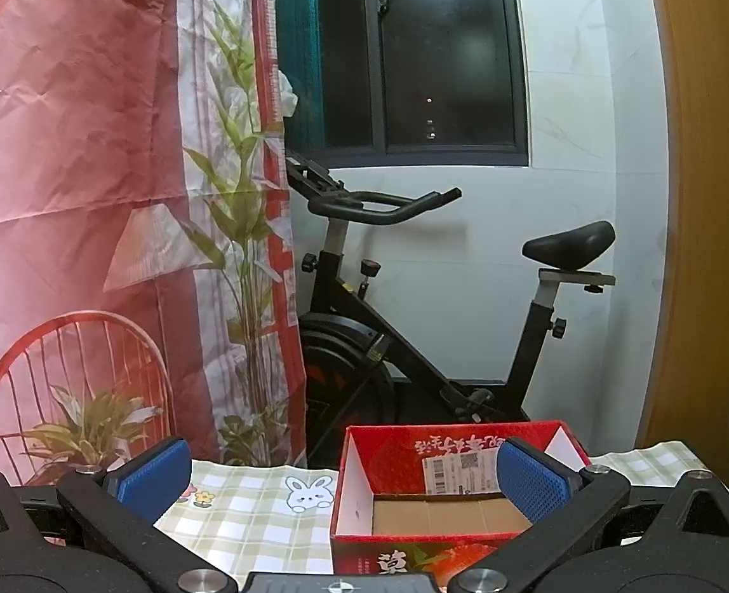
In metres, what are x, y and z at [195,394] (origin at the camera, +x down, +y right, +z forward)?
(0.187, -0.327, 0.866)

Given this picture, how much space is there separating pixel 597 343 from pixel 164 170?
133.8cm

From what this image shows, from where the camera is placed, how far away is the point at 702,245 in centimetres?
72.5

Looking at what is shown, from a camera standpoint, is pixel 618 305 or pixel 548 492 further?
pixel 618 305

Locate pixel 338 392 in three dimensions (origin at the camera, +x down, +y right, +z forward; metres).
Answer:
(0.281, -0.077, 1.374)

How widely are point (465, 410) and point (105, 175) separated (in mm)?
918

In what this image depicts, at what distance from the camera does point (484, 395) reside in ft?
3.629

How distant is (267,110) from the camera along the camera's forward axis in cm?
105.7

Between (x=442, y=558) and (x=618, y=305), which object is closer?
(x=442, y=558)

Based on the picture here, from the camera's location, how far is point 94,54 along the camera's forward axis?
56.2 cm

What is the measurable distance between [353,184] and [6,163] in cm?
119.6

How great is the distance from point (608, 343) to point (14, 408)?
1522 millimetres

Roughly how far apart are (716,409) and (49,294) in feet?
3.957

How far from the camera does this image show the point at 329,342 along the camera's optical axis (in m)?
1.346

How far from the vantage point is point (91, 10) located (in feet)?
1.745

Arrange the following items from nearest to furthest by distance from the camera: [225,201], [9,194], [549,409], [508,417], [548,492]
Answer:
[548,492], [9,194], [225,201], [508,417], [549,409]

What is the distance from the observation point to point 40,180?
1.665ft

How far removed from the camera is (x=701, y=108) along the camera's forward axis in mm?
666

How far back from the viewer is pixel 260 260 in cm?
107.3

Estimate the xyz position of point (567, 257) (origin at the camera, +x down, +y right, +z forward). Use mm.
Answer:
(-101, 494, 1083)

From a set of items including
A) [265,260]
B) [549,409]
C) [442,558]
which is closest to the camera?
[442,558]

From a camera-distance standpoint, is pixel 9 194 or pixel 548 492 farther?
pixel 9 194

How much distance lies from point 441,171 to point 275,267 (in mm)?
647
